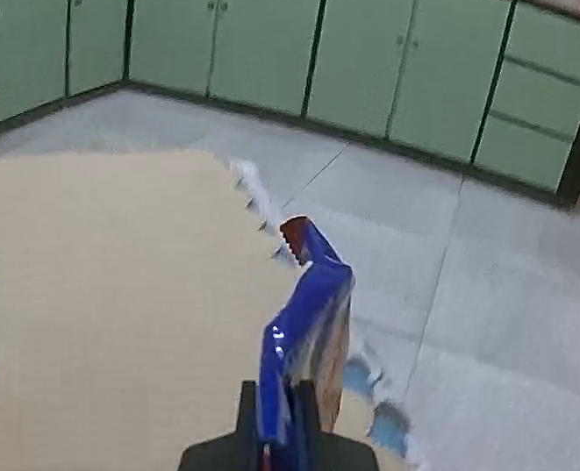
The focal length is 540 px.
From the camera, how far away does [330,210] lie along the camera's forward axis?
166.1cm

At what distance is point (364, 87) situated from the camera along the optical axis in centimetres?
214.6

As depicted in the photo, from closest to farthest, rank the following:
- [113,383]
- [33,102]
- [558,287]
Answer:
1. [113,383]
2. [558,287]
3. [33,102]

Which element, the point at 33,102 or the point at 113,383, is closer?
the point at 113,383

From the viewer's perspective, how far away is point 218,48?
229.6cm

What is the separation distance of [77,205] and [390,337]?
2.923 ft

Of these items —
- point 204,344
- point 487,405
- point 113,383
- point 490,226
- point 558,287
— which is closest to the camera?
point 113,383

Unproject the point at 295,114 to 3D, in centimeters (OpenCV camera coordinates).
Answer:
(2.4, -52.7, 230.5)

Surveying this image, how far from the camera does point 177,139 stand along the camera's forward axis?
203.0cm

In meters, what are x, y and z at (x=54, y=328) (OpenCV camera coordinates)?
(-0.123, 0.048, 0.260)

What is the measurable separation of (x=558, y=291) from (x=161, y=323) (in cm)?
146.5

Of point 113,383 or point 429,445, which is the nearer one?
point 113,383

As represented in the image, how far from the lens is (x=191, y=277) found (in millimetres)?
318

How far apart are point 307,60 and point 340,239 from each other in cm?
101.4

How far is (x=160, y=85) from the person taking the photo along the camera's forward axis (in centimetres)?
247.8

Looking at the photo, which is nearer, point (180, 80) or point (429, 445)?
point (429, 445)

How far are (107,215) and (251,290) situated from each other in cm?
13.0

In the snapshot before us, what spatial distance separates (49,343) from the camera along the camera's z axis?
25.0cm

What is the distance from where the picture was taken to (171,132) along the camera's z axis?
82.04 inches

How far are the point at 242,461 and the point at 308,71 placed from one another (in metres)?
2.241

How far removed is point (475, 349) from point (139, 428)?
1073mm

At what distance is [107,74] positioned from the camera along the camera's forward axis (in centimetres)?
238.2

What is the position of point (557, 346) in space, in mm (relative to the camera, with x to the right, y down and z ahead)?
(670, 269, 1207)
